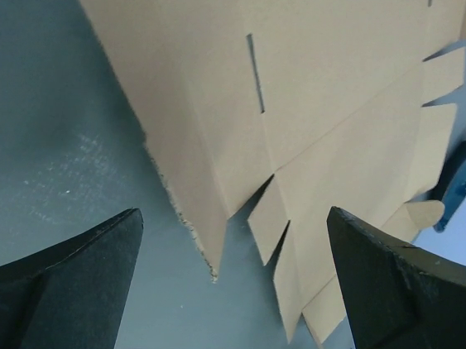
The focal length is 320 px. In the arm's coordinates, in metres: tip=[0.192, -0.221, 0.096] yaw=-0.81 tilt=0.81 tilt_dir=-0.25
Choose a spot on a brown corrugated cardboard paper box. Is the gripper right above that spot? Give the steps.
Brown corrugated cardboard paper box: at (297, 79)
Spot straight below the gripper: (148, 161)
Error right in the image ≈ 0.134 m
Error up in the image ≈ 0.034 m
Image right, in the arm's axes = (cos(yaw), sin(yaw)) = (cos(-0.81), sin(-0.81)) = (0.689, -0.724)
Image up, in the arm's axes = (-sin(yaw), cos(yaw)) = (0.724, 0.689)
Move = error right × image right + error up × image up = 0.134 × (0.689, -0.724) + 0.034 × (0.724, 0.689) = (0.117, -0.074) m
New position = tip + move = (0.192, -0.221) + (0.117, -0.074) = (0.309, -0.295) m
Length of the move = √(0.117² + (-0.074)²) = 0.138 m
Lined up (within 0.02 m)? 0.138 ≥ 0.02, so no
